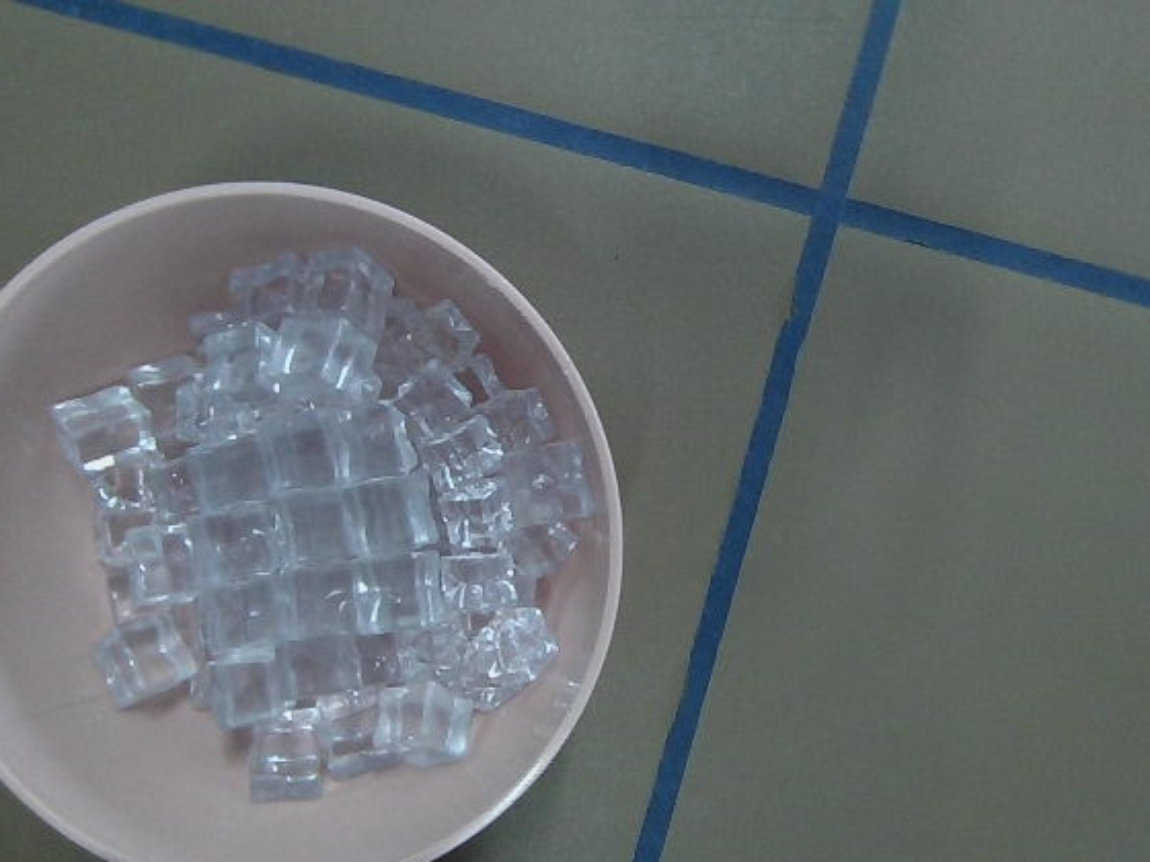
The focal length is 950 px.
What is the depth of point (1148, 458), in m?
0.36
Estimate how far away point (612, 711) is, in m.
0.36
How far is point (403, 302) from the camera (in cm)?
30.6
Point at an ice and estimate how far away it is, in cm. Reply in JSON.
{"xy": [142, 657], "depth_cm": 31.8}
